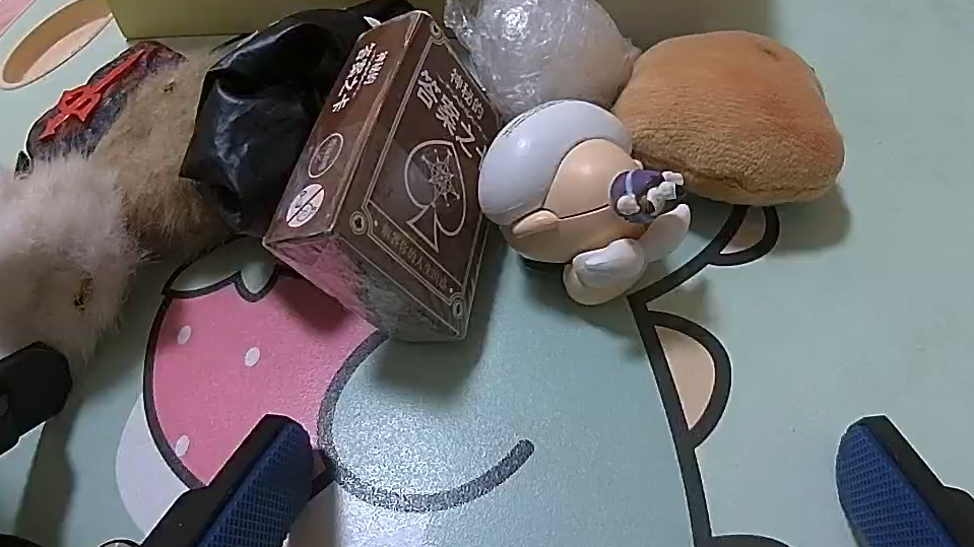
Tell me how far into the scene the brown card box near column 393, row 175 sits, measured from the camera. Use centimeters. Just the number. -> 10.5
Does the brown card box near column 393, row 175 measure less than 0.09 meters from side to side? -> Yep
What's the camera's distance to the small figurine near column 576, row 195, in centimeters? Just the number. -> 11.4
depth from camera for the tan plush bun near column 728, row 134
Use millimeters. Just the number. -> 127
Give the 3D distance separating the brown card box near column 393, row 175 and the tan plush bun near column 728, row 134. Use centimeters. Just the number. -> 6.8
